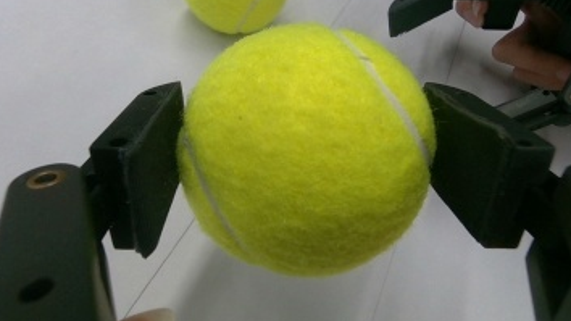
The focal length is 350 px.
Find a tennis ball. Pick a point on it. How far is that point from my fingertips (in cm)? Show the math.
Where the fingertips would meet: pixel (294, 122), depth ≈ 10.8 cm
Tennis ball: pixel (305, 149), depth ≈ 7.4 cm
Ahead = object depth - fingertip depth = 7.4 - 10.8 = -3.4 cm
Right of the fingertips ≈ 0.1 cm
Down from the fingertips ≈ 0.7 cm
Distance = √(ahead² + right² + down²) = √((-3.4)² + 0.1² + 0.7²) = 3.5 cm
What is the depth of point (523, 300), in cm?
18.0
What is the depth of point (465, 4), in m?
0.221
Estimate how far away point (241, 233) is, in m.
0.082
